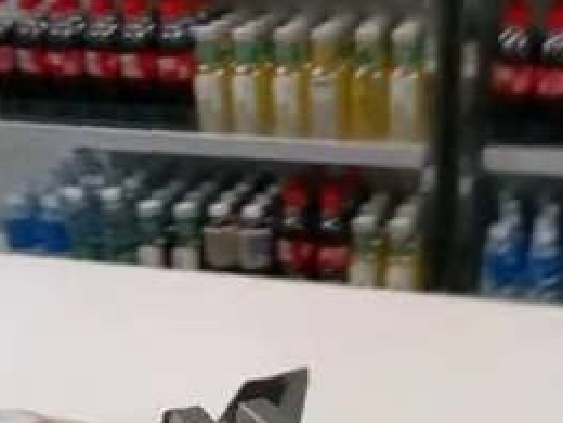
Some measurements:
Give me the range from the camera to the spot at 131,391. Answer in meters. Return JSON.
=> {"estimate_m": 0.48}
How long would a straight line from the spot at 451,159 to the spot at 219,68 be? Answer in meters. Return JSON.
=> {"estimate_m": 0.47}
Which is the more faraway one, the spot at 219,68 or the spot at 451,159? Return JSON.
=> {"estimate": "spot at 219,68"}
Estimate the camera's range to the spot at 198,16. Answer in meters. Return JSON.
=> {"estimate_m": 1.42}
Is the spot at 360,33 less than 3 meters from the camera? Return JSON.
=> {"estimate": true}
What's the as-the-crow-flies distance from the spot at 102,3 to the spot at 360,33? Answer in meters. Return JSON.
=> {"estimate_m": 0.50}
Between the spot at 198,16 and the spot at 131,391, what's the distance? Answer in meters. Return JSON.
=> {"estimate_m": 1.06}
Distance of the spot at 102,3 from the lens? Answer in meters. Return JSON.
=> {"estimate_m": 1.44}
